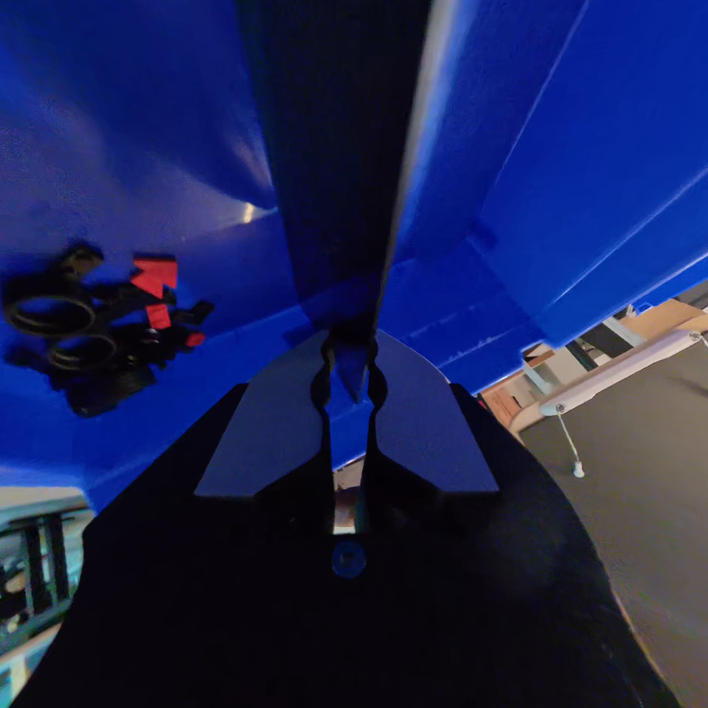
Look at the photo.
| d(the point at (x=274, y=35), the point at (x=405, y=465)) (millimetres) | 102 |
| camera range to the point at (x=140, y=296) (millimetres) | 131 |
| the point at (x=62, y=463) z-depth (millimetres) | 155 |
